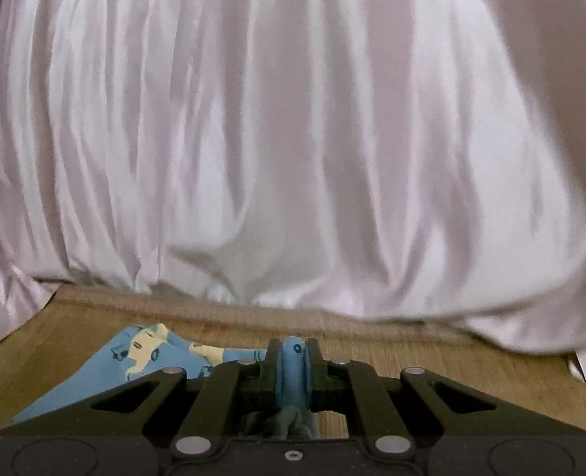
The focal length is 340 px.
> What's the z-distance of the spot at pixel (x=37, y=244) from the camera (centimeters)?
41.3 centimeters
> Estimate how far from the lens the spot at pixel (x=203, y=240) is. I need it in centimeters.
39.8 centimeters
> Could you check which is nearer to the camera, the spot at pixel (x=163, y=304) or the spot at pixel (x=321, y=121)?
The spot at pixel (x=321, y=121)
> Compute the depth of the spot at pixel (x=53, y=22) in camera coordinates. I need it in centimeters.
32.0 centimeters
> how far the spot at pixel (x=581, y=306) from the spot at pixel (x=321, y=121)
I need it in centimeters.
37.6 centimeters
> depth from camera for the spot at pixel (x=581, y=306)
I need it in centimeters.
29.0 centimeters
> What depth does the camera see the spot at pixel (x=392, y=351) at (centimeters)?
38.2 centimeters
